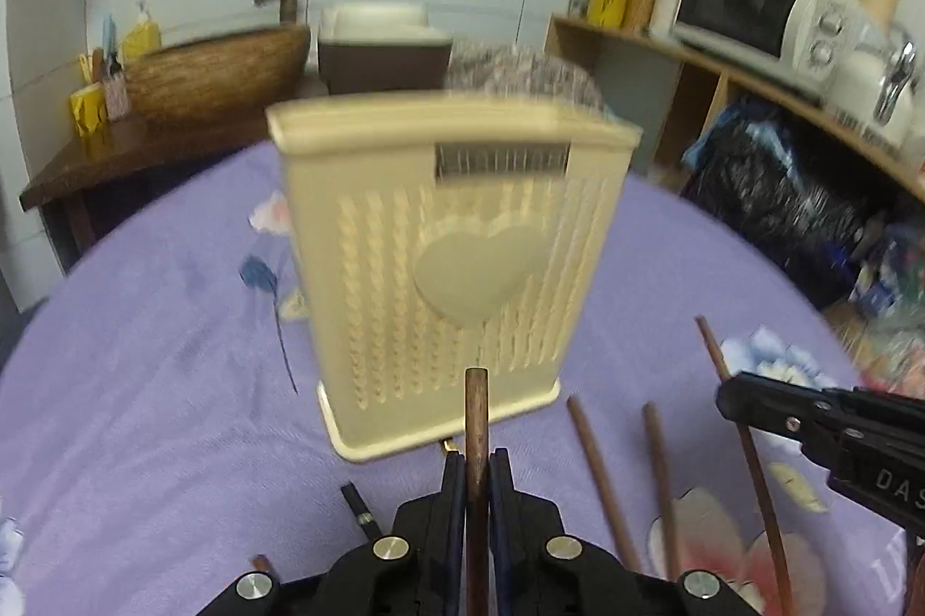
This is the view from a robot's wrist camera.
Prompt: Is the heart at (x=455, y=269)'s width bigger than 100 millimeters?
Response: no

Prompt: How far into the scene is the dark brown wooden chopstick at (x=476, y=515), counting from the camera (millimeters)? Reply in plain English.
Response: The dark brown wooden chopstick at (x=476, y=515) has a depth from the camera of 116 millimeters.

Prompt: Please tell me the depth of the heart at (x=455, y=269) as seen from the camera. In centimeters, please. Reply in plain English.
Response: The heart at (x=455, y=269) is at a depth of 16.4 centimeters.

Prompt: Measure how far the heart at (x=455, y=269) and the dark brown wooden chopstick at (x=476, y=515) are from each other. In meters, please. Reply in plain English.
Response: The real-world distance between the heart at (x=455, y=269) and the dark brown wooden chopstick at (x=476, y=515) is approximately 0.090 meters.

